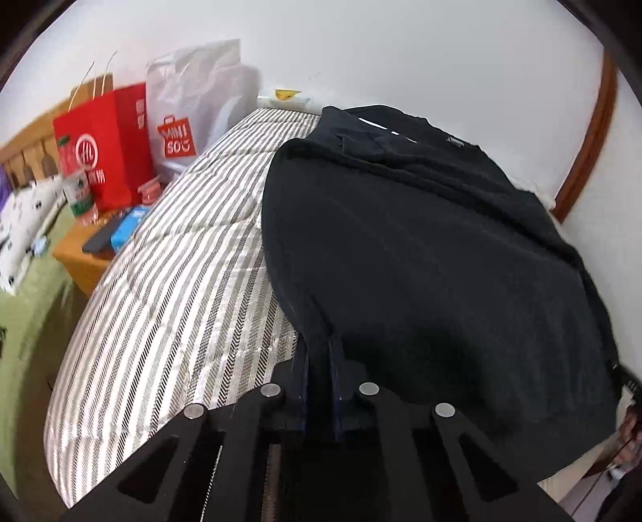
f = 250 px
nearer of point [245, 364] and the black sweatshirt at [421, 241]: point [245, 364]
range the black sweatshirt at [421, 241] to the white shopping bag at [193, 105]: 45.5 cm
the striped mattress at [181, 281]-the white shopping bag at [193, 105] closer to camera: the striped mattress
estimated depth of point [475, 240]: 21.3 cm
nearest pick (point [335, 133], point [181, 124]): point [335, 133]
